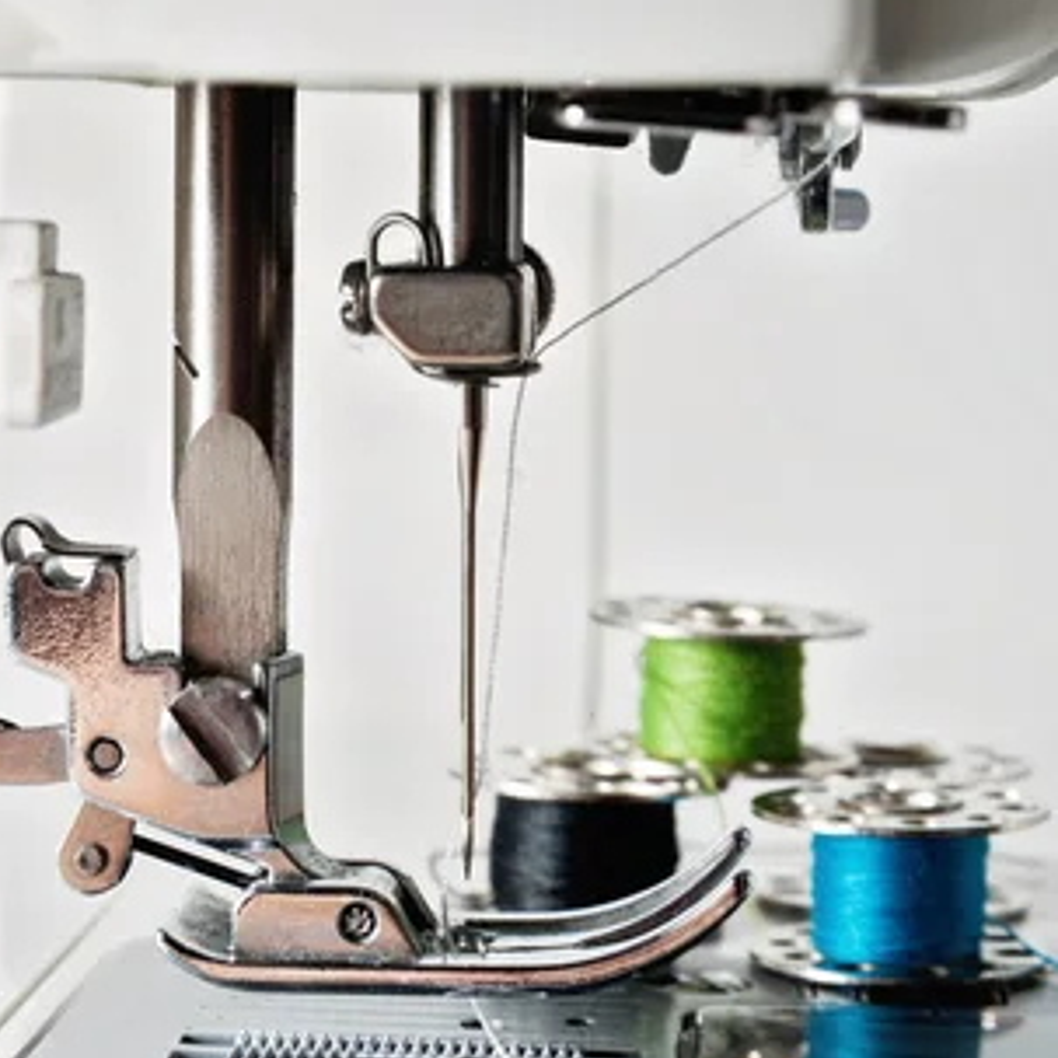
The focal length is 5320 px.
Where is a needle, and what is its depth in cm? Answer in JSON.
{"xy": [469, 598], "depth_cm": 32.2}
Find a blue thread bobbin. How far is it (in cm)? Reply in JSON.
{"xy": [902, 766], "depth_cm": 40.6}
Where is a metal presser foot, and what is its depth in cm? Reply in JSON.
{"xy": [232, 797], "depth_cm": 30.5}
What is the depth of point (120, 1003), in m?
0.347
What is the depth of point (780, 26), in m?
0.281
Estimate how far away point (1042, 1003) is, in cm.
35.4
